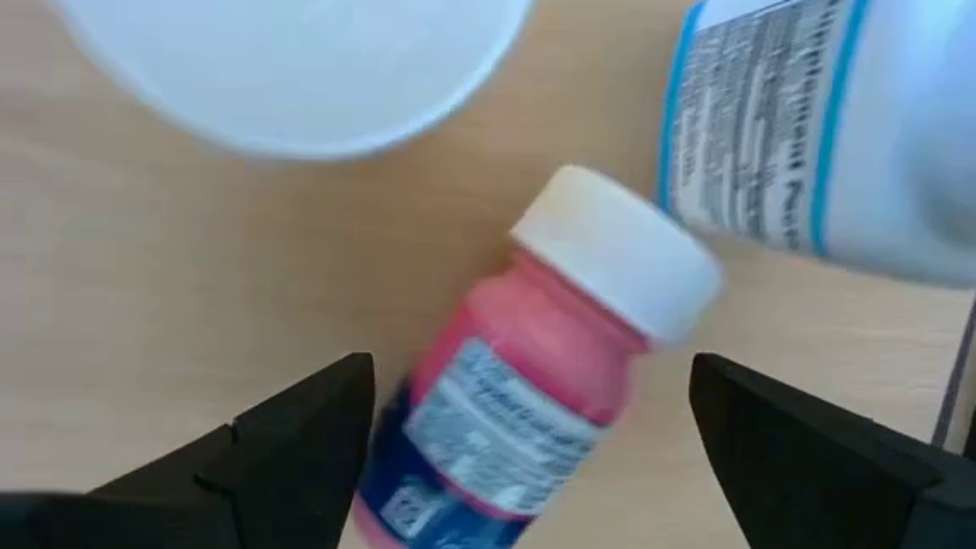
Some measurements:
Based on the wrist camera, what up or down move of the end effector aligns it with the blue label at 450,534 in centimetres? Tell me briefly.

It's 2.0 cm down.

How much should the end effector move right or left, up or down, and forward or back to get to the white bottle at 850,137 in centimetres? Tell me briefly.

To get to the white bottle at 850,137: 4.0 cm right, 4.7 cm up and 1.8 cm back.

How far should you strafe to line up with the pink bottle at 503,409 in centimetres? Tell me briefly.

My estimate is 0.8 cm left.

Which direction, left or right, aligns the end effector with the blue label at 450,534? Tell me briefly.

I'm going with left.

